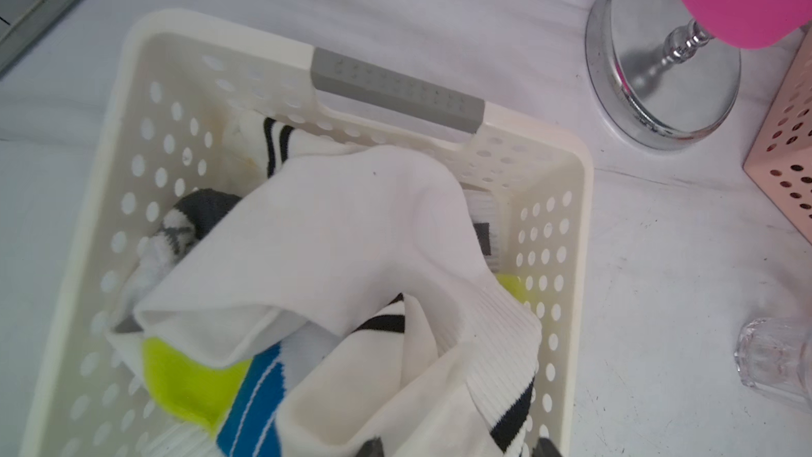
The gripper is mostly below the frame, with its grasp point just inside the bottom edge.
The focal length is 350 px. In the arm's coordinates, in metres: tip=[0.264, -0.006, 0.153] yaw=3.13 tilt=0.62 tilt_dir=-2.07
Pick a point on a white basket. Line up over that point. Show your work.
White basket: at (200, 65)
Going straight down, the gripper lands at: (379, 355)
Offset right in the picture ≈ -0.085 m
Offset up in the picture ≈ 0.130 m
Picture right, in the arm's axes = (cos(yaw), sin(yaw)) = (cos(3.13), sin(3.13)) = (-1.000, 0.012)
Picture up, in the arm's axes = (-sin(yaw), cos(yaw)) = (-0.012, -1.000)
Move = offset right × picture right + offset up × picture up = -0.085 × (-1.000, 0.012) + 0.130 × (-0.012, -1.000) = (0.083, -0.131) m
Goal = tip + move = (0.264, -0.006) + (0.083, -0.131) = (0.347, -0.137) m
Length of the move = √(0.083² + (-0.131)²) = 0.155 m
Lined up before the move (within 0.02 m)? 0.155 ≥ 0.02, so no
